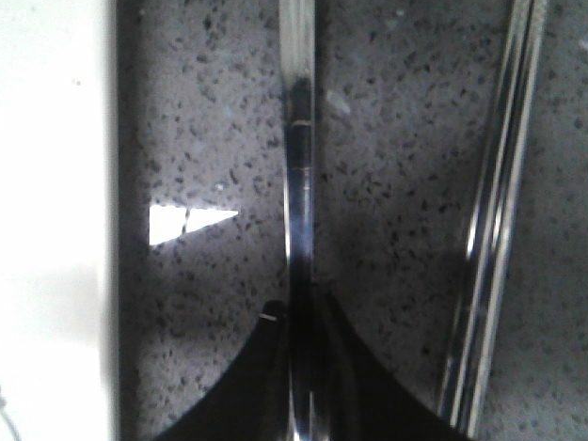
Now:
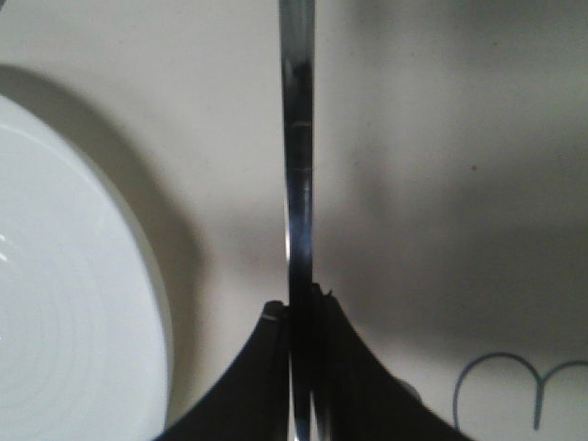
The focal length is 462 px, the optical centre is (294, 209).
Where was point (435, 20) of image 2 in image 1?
out of view
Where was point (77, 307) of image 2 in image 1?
out of view
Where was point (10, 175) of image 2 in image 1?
out of view
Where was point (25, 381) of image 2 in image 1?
out of view
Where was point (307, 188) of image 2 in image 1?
moved
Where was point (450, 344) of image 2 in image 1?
out of view
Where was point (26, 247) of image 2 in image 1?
out of view
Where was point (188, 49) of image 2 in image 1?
out of view
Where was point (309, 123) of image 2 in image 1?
moved
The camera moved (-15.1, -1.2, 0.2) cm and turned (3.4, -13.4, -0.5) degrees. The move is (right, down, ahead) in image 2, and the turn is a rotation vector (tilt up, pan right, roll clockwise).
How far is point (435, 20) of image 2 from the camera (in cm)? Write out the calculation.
In image 1: out of view, so can't triangulate
Depth by eye ≈ 13.6 cm
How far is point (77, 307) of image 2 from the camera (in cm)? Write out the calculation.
In image 1: out of view, so can't triangulate
Depth by eye ≈ 17.3 cm
